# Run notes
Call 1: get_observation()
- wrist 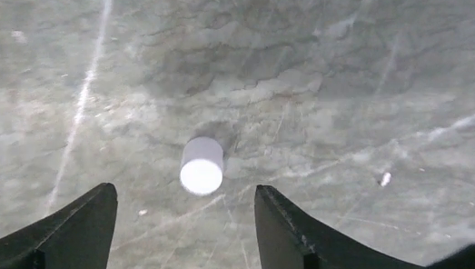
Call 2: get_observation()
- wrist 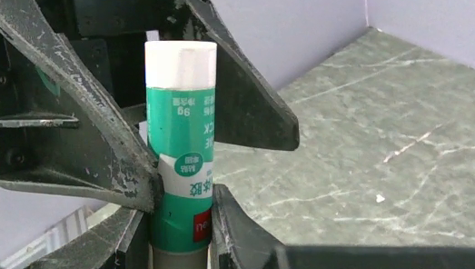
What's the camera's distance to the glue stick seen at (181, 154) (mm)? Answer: 107
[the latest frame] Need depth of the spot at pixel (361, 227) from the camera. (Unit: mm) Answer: 548
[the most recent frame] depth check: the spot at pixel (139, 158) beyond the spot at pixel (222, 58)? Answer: nope
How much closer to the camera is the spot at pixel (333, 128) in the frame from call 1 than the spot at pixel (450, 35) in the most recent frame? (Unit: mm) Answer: 494
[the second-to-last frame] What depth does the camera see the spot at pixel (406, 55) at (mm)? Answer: 179
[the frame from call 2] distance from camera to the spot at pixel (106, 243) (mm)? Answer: 85
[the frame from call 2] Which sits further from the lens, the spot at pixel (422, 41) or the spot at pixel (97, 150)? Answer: spot at pixel (422, 41)
